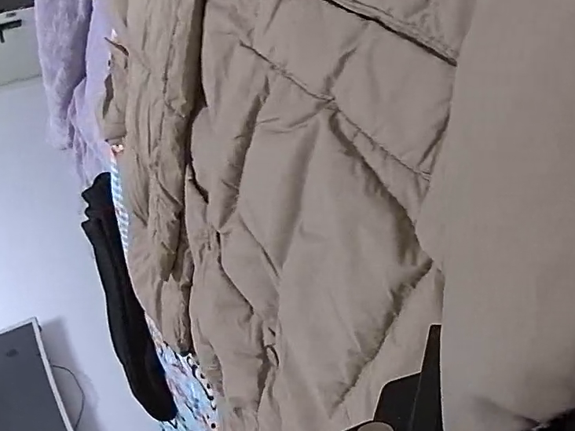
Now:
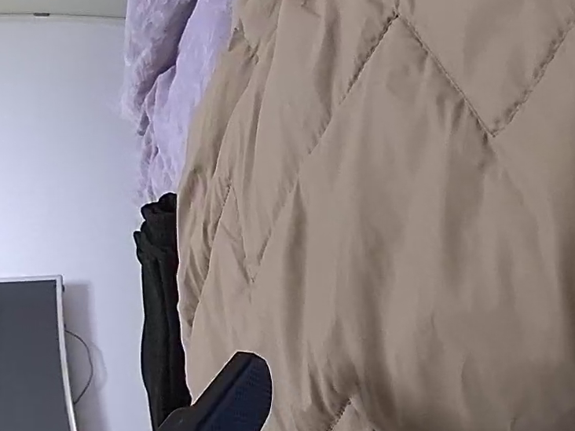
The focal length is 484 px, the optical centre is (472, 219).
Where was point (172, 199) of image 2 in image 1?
[103, 174]
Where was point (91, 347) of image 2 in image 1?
[77, 373]
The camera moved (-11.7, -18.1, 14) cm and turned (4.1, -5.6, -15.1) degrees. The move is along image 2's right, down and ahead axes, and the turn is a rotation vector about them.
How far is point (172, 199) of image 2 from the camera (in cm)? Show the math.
In image 1: (103, 174)
Lens distortion: too large to triangulate
Depth by eye ≈ 71.3 cm
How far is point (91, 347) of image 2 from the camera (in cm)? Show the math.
In image 1: (77, 373)
Lens distortion: too large to triangulate
Depth by eye ≈ 137.7 cm
